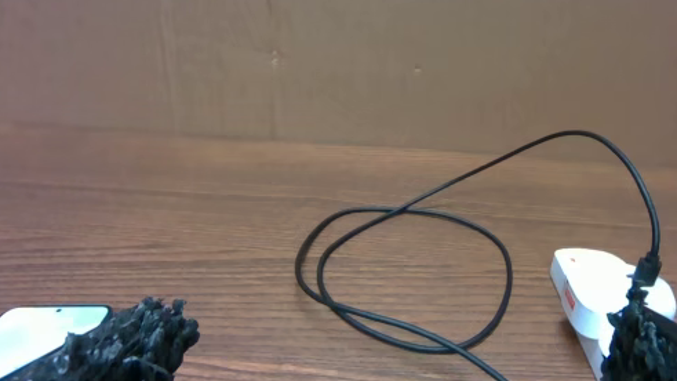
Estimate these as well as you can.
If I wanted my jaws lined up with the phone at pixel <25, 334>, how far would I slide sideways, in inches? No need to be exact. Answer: Just about 10 inches left.
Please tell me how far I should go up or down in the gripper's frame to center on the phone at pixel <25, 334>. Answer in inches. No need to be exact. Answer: Move 6 inches down.
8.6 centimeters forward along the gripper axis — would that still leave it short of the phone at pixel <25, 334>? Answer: yes
